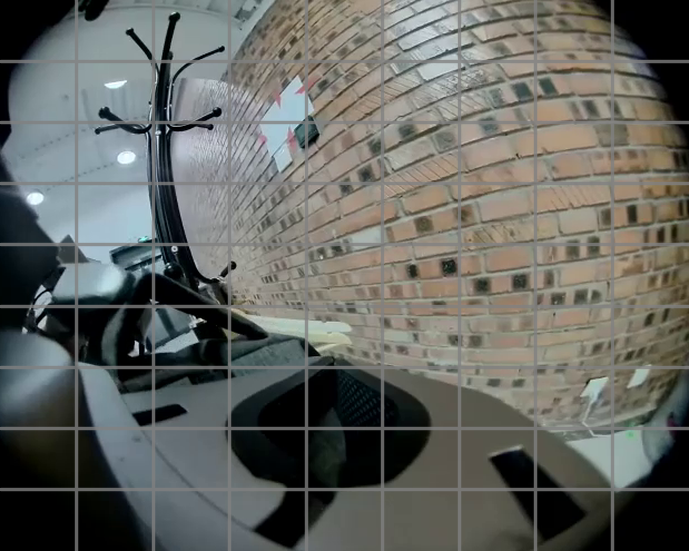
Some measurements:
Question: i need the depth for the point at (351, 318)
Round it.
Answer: 68 centimetres

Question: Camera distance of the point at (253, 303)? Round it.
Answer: 139 centimetres

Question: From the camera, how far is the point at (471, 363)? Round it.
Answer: 43 centimetres

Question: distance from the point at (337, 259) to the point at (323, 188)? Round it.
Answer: 25 centimetres

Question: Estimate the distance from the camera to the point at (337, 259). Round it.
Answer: 61 centimetres

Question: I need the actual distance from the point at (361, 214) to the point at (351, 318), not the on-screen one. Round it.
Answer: 41 centimetres

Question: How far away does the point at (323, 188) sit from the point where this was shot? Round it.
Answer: 53 centimetres

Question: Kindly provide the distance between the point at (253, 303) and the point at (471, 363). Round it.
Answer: 157 centimetres

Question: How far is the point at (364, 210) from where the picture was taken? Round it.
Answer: 48 centimetres

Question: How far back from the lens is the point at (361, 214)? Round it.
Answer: 49 centimetres

